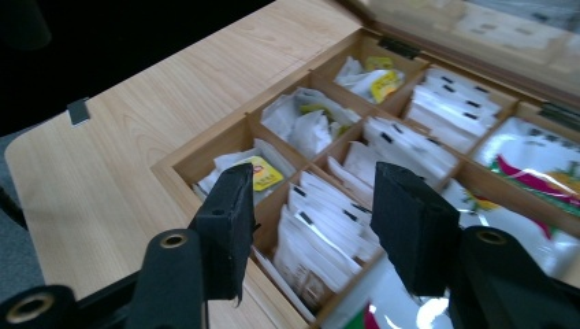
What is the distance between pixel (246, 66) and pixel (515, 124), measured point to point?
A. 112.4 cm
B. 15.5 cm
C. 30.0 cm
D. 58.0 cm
C
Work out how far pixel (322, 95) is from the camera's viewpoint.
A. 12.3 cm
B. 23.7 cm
B
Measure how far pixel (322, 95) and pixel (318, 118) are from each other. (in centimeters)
2.8 cm.
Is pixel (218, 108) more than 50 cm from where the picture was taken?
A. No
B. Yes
A
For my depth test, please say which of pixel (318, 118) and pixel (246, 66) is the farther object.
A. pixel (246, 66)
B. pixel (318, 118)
A
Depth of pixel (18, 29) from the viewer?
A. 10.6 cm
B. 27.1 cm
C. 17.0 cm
C
